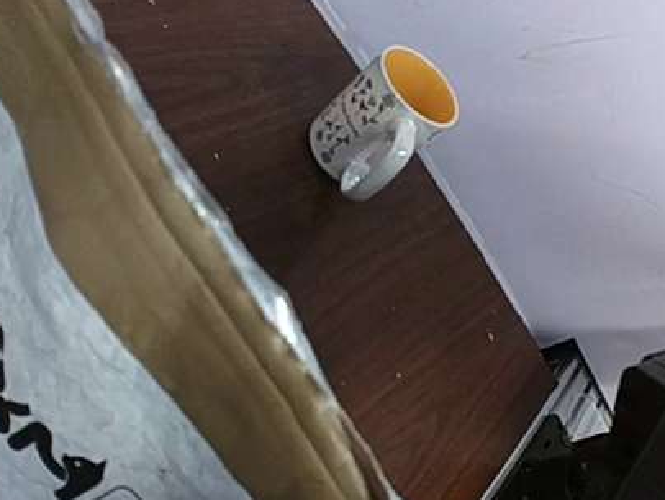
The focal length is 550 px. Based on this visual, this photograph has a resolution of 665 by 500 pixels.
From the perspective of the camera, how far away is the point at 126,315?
80 mm

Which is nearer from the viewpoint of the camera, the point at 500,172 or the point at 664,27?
the point at 664,27

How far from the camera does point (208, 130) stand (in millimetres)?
465

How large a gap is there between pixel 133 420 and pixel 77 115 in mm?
49

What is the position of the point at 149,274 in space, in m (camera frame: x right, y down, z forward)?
(-0.026, 0.003, 0.077)

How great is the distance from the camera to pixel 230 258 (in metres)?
0.07

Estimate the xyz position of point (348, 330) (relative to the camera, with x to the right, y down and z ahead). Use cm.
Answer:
(1.3, 6.8, 46.5)

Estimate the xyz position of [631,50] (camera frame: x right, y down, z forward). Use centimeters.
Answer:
(30.0, -21.6, 49.0)

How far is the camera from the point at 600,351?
609 mm

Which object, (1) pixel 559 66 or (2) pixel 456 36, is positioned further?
(2) pixel 456 36

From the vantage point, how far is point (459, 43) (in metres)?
0.60

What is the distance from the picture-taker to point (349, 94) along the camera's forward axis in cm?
47.7

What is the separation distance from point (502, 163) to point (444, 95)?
16.3 cm

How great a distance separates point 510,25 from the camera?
56.0 cm

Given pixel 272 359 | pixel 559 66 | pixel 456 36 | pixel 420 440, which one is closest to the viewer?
pixel 272 359

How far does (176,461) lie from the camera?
0.09 meters

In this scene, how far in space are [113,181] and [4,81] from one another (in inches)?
1.22

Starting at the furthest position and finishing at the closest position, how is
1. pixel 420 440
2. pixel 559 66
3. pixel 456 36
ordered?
1. pixel 456 36
2. pixel 559 66
3. pixel 420 440

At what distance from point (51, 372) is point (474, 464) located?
47.5 cm

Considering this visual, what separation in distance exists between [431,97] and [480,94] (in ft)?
0.48

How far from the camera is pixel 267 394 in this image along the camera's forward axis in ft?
0.25

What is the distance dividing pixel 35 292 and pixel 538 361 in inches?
24.20

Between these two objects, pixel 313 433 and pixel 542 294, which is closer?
pixel 313 433
